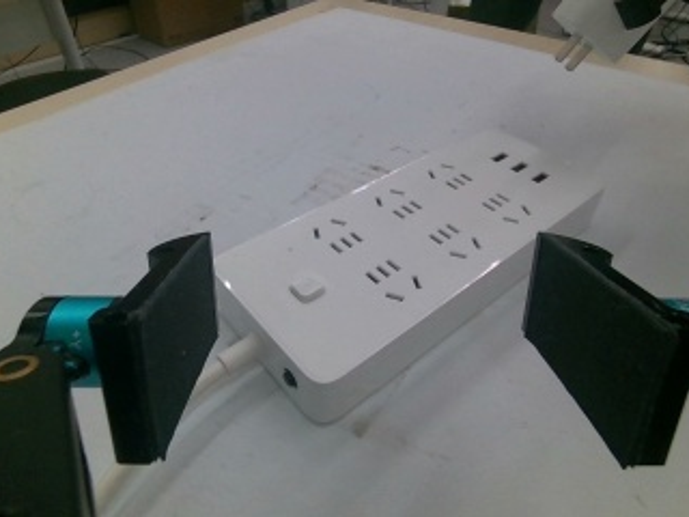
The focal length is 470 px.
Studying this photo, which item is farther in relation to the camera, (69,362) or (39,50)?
(39,50)

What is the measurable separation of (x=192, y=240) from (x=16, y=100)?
1.06 metres

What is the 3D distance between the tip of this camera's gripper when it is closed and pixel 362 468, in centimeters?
10.0

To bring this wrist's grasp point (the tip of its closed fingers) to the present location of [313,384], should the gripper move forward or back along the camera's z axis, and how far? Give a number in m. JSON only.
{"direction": "forward", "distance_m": 0.060}

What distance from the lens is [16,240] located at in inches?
10.44

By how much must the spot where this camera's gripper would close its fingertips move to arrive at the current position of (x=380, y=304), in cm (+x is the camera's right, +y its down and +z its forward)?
(0.8, 1.7, 8.6)

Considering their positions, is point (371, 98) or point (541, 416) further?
point (371, 98)

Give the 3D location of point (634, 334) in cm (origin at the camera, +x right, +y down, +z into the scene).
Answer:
(4.6, 1.2, 7.6)

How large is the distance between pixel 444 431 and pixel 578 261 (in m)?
0.12

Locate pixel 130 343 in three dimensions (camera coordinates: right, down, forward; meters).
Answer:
(-0.033, 0.013, 0.070)

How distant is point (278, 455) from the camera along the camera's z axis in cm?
17.8

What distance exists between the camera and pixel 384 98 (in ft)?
1.37

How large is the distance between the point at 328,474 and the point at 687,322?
5.43 inches

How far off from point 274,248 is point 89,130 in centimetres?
24.2

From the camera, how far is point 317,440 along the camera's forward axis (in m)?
0.18

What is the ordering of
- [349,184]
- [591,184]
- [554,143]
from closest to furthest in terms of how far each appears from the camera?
[591,184]
[349,184]
[554,143]

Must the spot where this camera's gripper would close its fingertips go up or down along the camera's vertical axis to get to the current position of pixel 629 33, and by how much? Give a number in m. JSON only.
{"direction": "up", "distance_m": 0.121}

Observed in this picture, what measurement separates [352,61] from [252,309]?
0.37 meters

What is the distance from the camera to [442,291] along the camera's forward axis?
0.671 feet

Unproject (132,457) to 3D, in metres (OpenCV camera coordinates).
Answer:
(-0.035, 0.033, 0.075)

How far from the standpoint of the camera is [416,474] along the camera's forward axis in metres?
0.17

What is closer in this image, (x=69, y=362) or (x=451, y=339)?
(x=69, y=362)

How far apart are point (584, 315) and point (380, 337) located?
0.340ft

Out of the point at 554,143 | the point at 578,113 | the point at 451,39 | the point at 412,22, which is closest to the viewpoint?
the point at 554,143

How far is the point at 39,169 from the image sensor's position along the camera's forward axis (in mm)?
322

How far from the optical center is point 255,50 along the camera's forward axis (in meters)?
0.50

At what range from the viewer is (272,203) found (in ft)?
0.97
